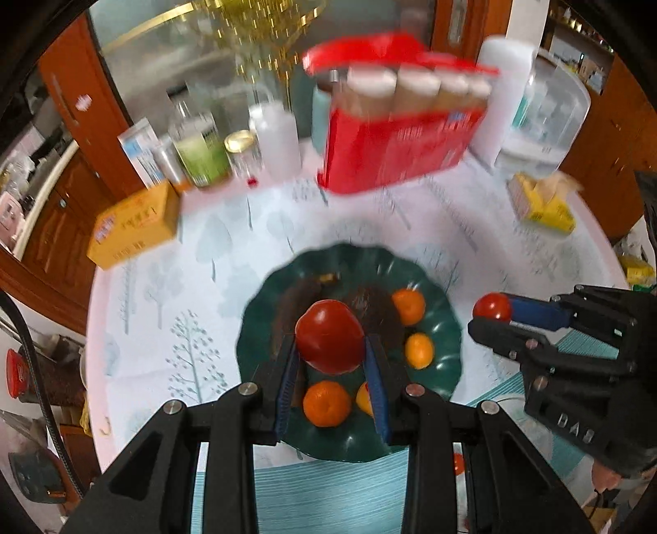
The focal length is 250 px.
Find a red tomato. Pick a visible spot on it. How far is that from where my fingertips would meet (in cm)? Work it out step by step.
Where the fingertips would meet: at (326, 344), depth ≈ 13.1 cm
Red tomato: at (329, 334), depth ≈ 10.6 cm
Ahead = object depth - fingertip depth = 10.6 - 13.1 = -2.5 cm
Right of the fingertips ≈ 0.1 cm
Down from the fingertips ≈ -1.1 cm
Total distance = √(ahead² + right² + down²) = √((-2.5)² + 0.1² + (-1.1)²) = 2.7 cm
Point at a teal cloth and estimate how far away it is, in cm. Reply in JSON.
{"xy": [288, 490], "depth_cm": 19.7}
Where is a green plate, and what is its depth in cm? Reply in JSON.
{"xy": [354, 440], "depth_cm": 21.3}
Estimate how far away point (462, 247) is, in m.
0.32
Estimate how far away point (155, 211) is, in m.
0.31
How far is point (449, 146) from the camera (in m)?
0.33
